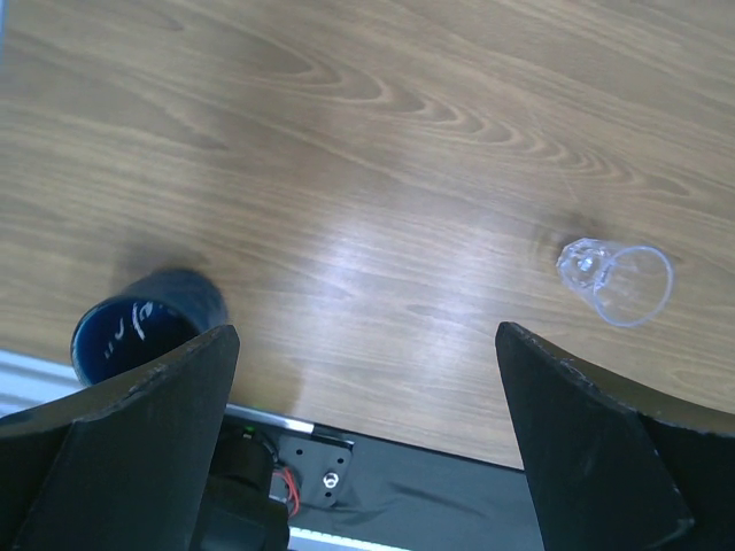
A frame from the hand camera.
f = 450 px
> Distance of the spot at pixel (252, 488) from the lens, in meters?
0.330 m.
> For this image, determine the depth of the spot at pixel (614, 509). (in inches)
3.1 in.
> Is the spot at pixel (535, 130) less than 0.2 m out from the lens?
No.
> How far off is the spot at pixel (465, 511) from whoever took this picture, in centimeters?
46.4 cm.
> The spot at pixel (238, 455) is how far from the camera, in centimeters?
37.3 cm.
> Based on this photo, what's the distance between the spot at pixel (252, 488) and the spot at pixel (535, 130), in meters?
0.360 m.
